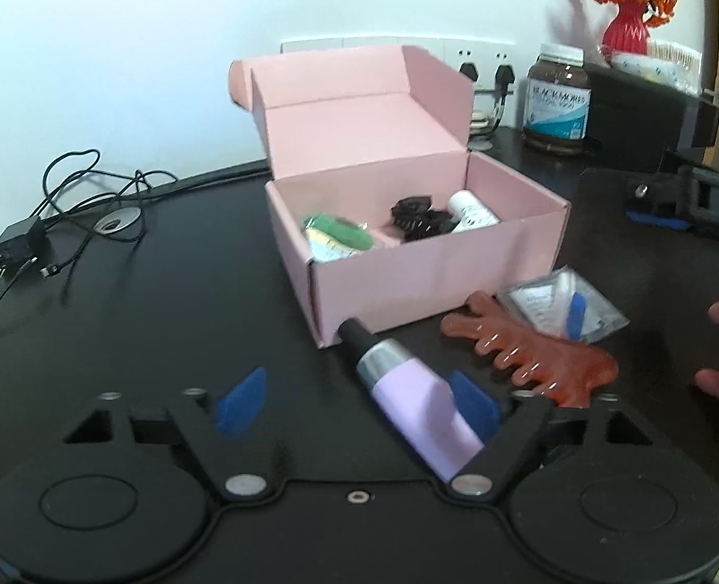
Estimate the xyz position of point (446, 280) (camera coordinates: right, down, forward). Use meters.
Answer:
(0.049, -0.007, 0.216)

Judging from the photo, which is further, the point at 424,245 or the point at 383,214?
the point at 383,214

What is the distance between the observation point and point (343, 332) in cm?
20.1

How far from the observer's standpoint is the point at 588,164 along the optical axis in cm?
47.0

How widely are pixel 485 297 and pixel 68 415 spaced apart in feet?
0.866

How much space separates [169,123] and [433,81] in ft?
1.111

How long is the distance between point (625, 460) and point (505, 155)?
49.8cm

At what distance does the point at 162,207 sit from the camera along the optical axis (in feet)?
1.277

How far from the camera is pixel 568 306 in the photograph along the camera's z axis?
22.3 cm

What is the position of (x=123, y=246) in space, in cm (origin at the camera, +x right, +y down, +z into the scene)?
(-23.1, -4.3, 32.5)

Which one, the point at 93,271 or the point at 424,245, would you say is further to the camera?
the point at 93,271

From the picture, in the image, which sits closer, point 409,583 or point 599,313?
point 409,583

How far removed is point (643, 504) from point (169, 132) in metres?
0.550

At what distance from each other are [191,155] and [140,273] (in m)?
0.251

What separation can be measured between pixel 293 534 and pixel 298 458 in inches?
4.67

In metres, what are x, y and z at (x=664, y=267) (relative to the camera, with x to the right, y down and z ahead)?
(0.271, -0.019, 0.263)

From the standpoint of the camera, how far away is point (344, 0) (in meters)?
0.424

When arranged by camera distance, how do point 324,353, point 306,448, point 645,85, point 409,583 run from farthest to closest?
point 645,85 > point 324,353 > point 306,448 > point 409,583

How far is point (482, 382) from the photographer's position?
0.624 ft

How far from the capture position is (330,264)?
181mm

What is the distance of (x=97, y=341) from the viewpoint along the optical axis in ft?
0.728

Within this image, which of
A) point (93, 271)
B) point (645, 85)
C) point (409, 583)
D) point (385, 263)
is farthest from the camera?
point (645, 85)

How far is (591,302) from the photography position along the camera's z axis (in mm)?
229
